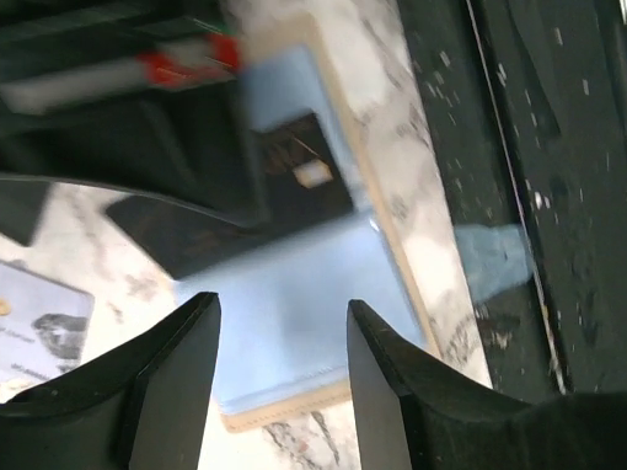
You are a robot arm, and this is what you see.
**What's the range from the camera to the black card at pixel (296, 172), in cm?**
The camera is 19.7 cm from the black card at pixel (296, 172).

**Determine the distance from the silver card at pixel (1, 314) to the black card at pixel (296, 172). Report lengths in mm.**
I get 163 mm.

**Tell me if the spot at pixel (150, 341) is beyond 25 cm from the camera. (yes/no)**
No

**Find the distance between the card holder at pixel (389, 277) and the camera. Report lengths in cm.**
Maybe 20.2 cm.

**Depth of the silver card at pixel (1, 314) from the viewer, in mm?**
Roughly 228 mm from the viewpoint.

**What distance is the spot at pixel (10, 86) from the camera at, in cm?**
Roughly 9.6 cm from the viewpoint.

